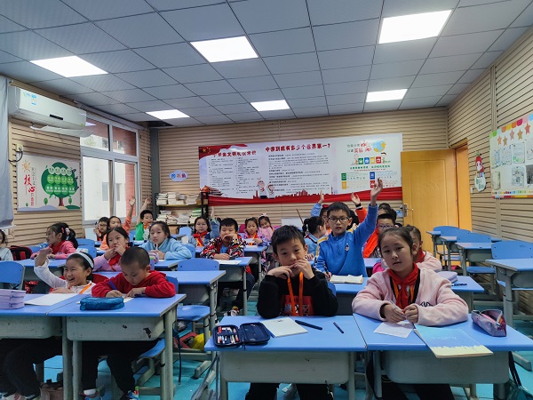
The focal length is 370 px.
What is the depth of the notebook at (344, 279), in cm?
244.4
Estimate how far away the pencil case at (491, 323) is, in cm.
147.2
